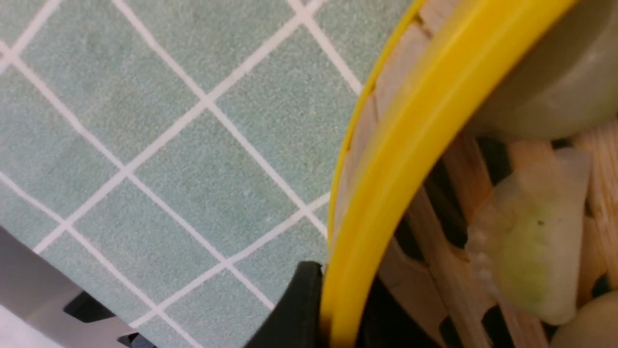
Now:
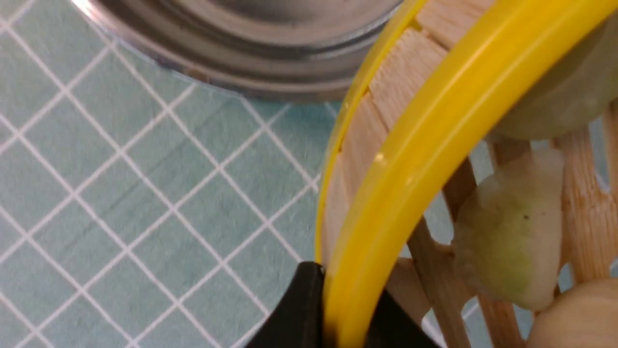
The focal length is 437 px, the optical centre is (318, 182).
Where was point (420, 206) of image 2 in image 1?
moved
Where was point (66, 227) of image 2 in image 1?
out of view
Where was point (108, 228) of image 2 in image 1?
out of view
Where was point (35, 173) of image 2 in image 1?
out of view
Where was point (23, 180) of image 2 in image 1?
out of view
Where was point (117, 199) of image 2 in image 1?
out of view
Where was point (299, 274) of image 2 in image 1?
on the gripper
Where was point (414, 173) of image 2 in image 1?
moved
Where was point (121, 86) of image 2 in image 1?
out of view
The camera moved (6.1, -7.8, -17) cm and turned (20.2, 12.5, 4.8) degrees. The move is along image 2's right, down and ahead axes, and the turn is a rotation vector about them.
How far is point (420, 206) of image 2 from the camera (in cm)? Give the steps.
Match in image 1: it moved, so can't triangulate
Depth ≈ 6.5 cm
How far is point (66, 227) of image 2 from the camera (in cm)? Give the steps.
Match in image 1: out of view, so can't triangulate
Depth ≈ 28.0 cm
